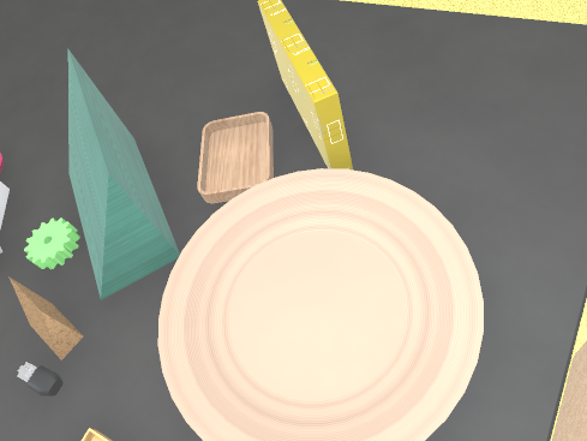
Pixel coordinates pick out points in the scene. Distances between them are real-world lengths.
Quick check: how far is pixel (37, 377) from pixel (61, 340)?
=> 1.2 inches
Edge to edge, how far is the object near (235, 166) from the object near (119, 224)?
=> 1.5 inches
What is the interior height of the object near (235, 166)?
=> 0.4 inches
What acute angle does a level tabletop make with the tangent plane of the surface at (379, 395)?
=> 20 deg
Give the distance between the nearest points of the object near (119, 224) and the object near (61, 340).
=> 1.1 inches
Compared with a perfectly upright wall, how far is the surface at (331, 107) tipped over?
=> 0 deg
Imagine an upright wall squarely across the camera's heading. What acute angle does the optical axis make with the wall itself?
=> 35 deg
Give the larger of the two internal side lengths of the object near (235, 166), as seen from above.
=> 3.1 inches
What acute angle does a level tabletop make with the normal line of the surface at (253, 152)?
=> 90 deg
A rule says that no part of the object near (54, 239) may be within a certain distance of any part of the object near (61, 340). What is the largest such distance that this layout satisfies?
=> 1.3 inches
